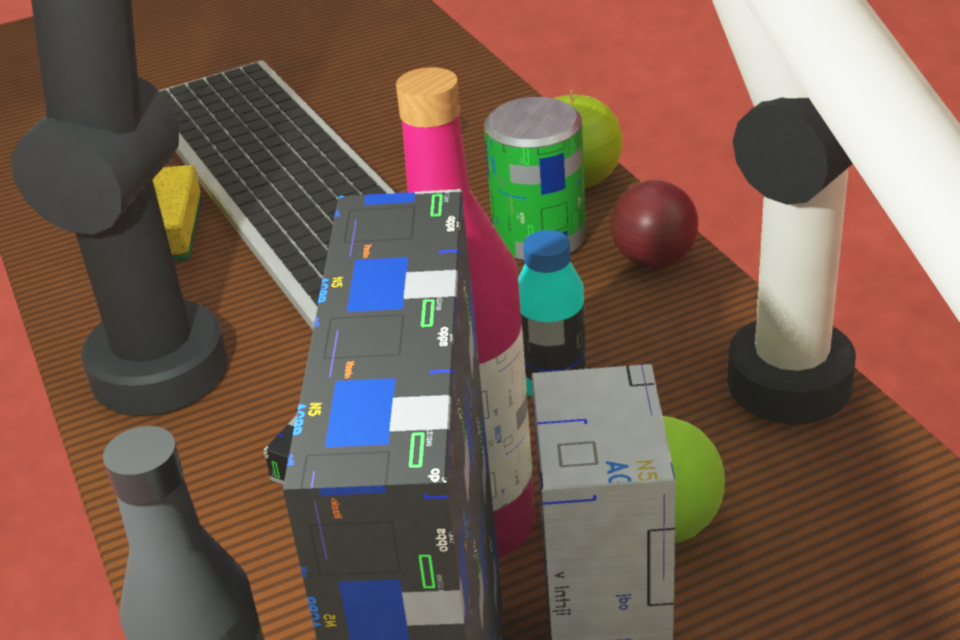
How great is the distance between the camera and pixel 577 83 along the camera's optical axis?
2647 mm

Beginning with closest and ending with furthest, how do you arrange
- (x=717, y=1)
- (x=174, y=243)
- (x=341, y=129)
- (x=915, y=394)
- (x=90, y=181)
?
(x=717, y=1)
(x=90, y=181)
(x=174, y=243)
(x=341, y=129)
(x=915, y=394)

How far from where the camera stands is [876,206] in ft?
7.294

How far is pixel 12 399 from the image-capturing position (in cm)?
198.9

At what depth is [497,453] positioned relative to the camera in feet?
2.514

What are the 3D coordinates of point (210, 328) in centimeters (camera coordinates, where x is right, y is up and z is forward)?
(-19.2, -0.6, 96.3)

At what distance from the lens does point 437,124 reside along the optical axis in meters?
0.660

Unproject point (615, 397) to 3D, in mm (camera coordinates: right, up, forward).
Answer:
(66, -38, 663)

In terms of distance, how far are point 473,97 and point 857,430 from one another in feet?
1.826

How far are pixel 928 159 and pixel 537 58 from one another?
221.0cm

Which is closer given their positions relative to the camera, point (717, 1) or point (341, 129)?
point (717, 1)

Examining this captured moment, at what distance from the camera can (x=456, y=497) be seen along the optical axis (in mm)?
500

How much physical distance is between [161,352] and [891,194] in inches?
20.96

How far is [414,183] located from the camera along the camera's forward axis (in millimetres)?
684

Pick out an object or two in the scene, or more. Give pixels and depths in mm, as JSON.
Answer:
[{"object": "bottle", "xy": [551, 307], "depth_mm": 877}, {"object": "box", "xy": [605, 504], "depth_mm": 623}]

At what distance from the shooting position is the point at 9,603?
5.469 ft

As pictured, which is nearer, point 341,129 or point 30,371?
point 341,129

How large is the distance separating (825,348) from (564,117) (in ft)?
0.893
